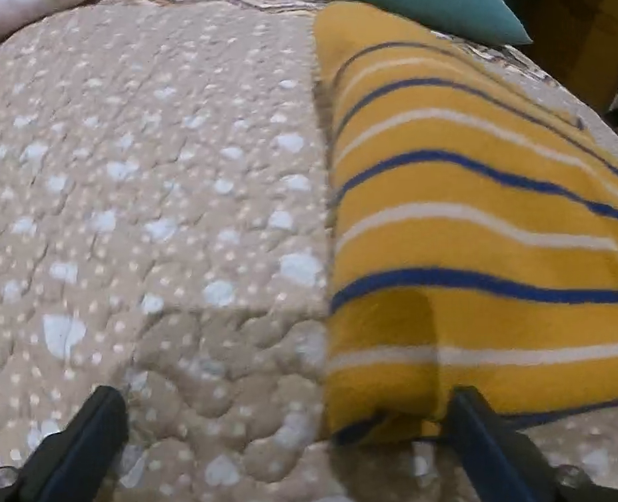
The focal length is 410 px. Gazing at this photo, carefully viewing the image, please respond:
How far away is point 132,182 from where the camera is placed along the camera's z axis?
18.3 centimetres

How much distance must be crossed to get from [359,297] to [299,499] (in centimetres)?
5.9

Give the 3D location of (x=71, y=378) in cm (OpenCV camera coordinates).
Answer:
(-7.5, 4.0, 11.0)

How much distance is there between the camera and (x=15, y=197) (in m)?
0.16

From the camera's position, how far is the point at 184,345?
0.13 meters

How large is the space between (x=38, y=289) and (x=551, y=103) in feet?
1.98

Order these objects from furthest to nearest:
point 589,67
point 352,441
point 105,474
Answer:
1. point 589,67
2. point 352,441
3. point 105,474

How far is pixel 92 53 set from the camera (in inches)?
11.70

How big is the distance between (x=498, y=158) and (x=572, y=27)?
123.21 inches

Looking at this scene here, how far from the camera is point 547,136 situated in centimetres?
15.8

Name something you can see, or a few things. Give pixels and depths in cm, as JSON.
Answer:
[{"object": "beige quilted bed", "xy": [93, 227], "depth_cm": 15.7}]

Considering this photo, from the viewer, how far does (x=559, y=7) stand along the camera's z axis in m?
2.23

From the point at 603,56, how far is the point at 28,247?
2966mm

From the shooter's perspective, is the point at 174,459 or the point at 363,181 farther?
the point at 363,181

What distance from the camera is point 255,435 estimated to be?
112mm

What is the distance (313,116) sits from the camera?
265 millimetres

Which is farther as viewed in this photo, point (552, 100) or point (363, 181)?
point (552, 100)

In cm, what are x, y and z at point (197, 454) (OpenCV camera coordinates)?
(-3.1, 5.8, 10.4)
